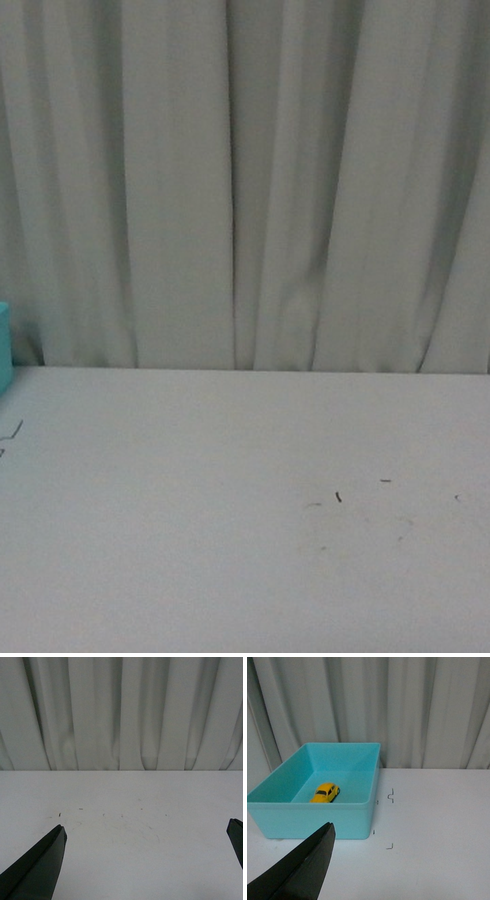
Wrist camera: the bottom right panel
Question: Sideways distance, fingertips to the bin at (319, 821), in millimetres? Number only. Positive means left.
Answer: 153

Question: Would moving the gripper 90 millimetres in its pointing direction leave it still before the bin at (319, 821)? Yes or no?
Answer: yes

